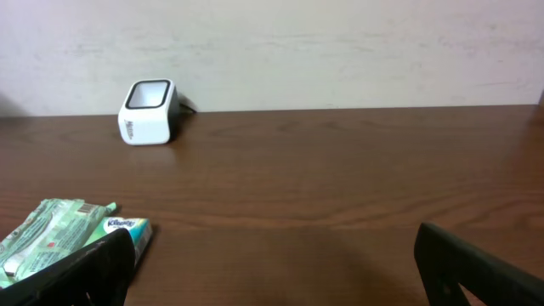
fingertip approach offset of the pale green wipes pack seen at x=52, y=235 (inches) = 5.7
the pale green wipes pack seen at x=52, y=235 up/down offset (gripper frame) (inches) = 4.8 down
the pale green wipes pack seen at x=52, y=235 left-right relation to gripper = left
